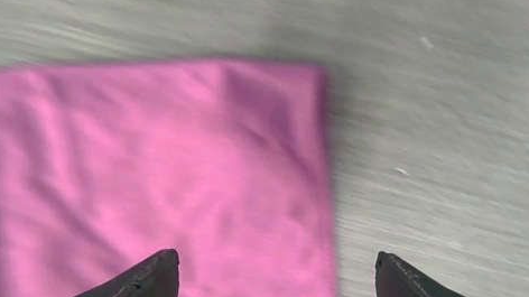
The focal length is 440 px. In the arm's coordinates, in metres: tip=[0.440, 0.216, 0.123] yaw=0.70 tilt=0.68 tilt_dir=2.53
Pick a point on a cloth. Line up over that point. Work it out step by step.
Cloth: at (65, 173)
Going straight down, the gripper lands at: (314, 202)
Offset right in the picture ≈ -0.154 m
Offset up in the picture ≈ 0.011 m
Picture right, in the arm's axes = (cos(yaw), sin(yaw)) = (cos(0.70), sin(0.70)) = (0.765, 0.644)
Picture up, in the arm's axes = (-sin(yaw), cos(yaw)) = (-0.644, 0.765)
Move = offset right × picture right + offset up × picture up = -0.154 × (0.765, 0.644) + 0.011 × (-0.644, 0.765) = (-0.125, -0.091) m
New position = tip + move = (0.440, 0.216) + (-0.125, -0.091) = (0.315, 0.125) m
Distance to move = √((-0.125)² + (-0.091)²) = 0.155 m
Lined up to begin with (within 0.02 m)? 0.155 ≥ 0.02, so no
